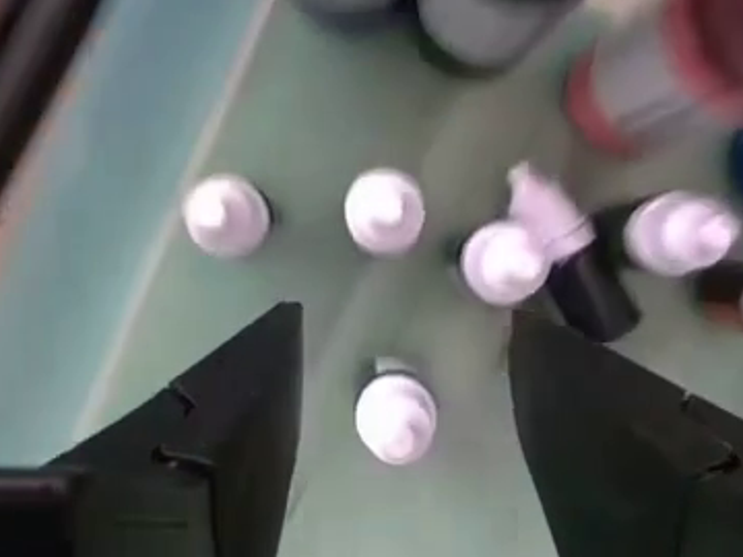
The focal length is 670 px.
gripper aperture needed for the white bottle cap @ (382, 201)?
1.7cm
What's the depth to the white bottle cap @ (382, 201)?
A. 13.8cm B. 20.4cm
A. 13.8cm
